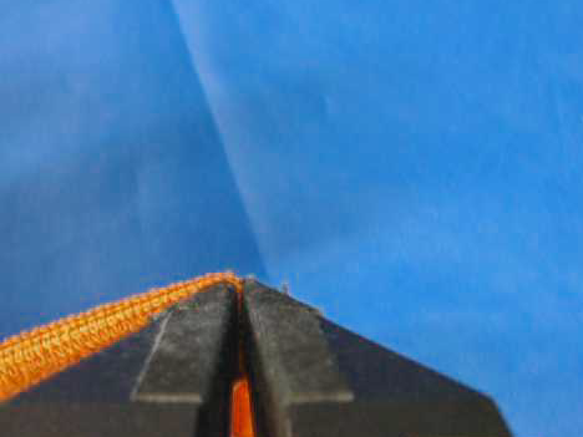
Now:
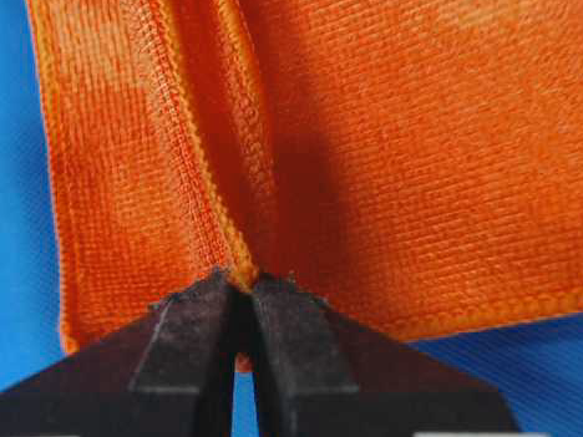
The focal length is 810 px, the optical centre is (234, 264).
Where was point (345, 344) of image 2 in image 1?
on the gripper
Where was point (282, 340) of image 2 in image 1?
on the gripper
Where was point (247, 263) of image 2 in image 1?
moved
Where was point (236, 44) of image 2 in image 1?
out of view
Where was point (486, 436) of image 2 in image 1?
on the gripper
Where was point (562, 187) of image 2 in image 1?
out of view
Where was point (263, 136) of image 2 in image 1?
out of view
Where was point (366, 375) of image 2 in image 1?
on the gripper
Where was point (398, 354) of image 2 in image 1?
on the gripper
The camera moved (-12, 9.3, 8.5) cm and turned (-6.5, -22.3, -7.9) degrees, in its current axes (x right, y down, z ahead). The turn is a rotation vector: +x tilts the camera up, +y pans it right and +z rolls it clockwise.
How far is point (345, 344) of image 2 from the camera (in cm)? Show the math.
In image 1: it moves with the camera, so can't triangulate
Depth by eye ≈ 11.0 cm
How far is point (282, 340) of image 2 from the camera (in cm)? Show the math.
In image 1: it moves with the camera, so can't triangulate
Depth by eye ≈ 11.5 cm
